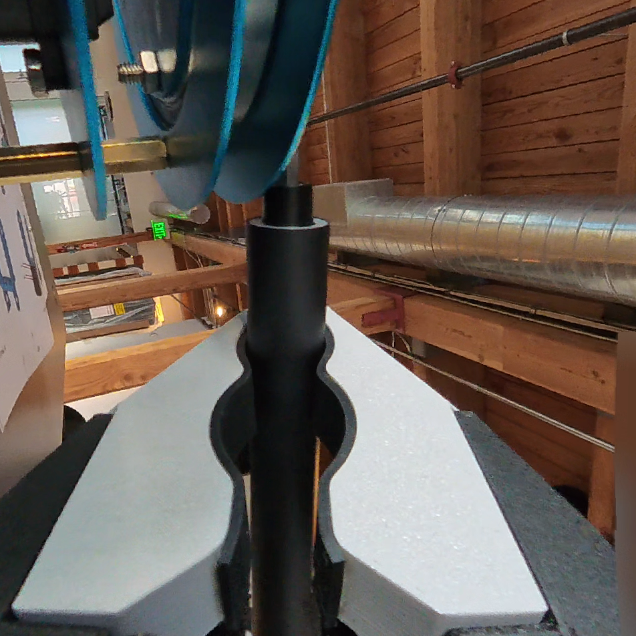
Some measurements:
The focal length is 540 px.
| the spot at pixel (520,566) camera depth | 7 cm |
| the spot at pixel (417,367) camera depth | 336 cm |
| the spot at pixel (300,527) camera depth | 13 cm |
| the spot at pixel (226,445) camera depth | 10 cm |
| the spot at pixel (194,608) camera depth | 7 cm |
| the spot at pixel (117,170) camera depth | 12 cm |
